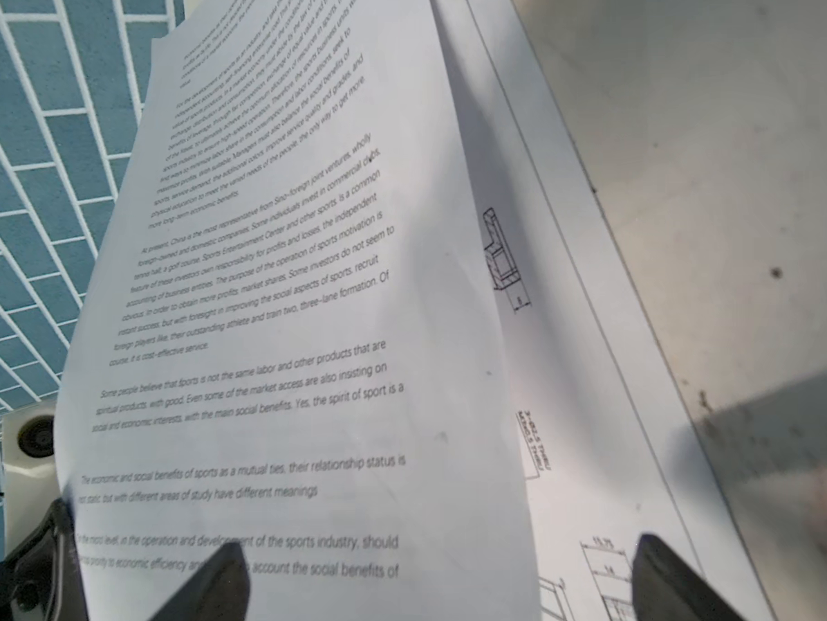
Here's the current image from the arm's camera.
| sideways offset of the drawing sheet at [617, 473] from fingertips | 5 cm to the right |
